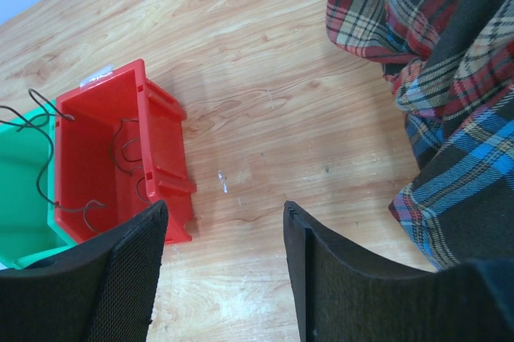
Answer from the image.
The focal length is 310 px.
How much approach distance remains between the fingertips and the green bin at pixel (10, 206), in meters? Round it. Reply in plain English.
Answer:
The green bin at pixel (10, 206) lies ahead of the gripper tips, along the gripper axis, by 0.12 m.
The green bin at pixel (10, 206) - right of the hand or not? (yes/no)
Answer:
No
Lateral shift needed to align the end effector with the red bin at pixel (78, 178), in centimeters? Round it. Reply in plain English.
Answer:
The lateral move that lines the hand up with the red bin at pixel (78, 178) is 17 cm left.
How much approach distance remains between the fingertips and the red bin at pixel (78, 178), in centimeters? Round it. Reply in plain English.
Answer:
For the fingertips to be even with the red bin at pixel (78, 178), the arm must advance 12 cm.
